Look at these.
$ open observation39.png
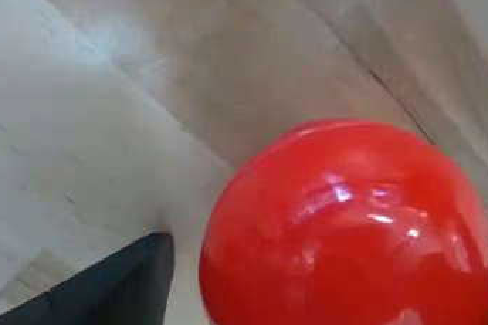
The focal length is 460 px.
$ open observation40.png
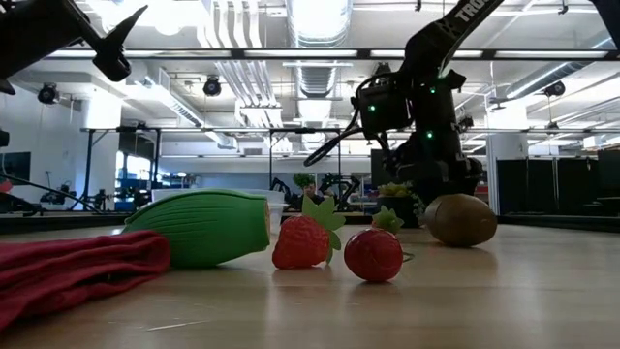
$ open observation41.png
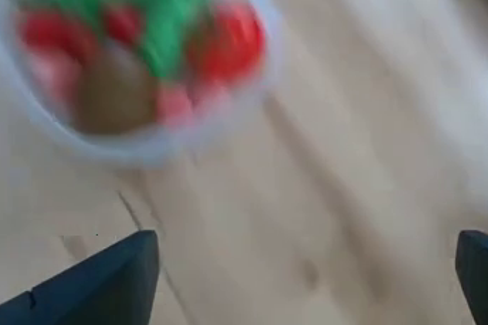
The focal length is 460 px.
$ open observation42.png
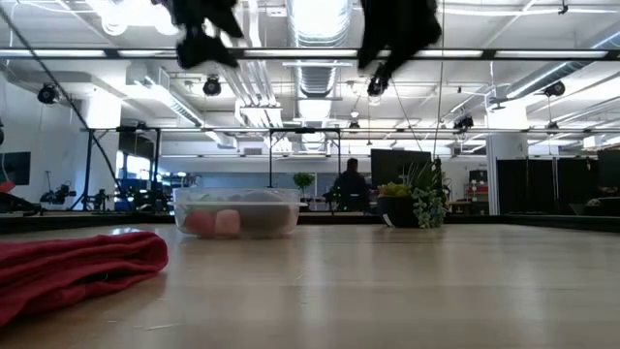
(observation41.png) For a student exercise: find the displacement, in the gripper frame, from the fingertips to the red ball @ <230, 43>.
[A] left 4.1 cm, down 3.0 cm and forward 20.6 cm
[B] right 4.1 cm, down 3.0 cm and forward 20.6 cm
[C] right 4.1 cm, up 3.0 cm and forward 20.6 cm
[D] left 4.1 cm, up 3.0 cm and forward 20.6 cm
D
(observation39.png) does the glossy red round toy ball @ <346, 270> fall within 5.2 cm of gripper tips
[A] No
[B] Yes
B
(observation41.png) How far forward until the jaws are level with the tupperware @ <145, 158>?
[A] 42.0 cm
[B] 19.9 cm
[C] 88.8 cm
B
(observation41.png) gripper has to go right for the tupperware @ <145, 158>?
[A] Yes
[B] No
B
